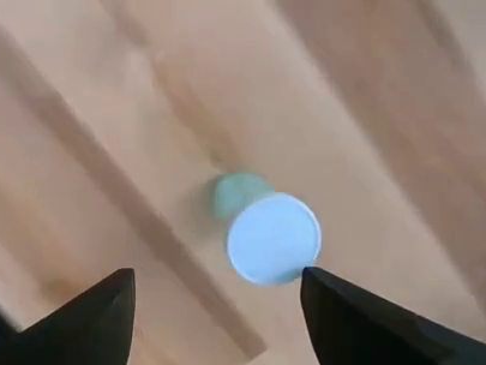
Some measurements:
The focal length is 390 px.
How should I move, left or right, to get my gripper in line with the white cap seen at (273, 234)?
That's right.

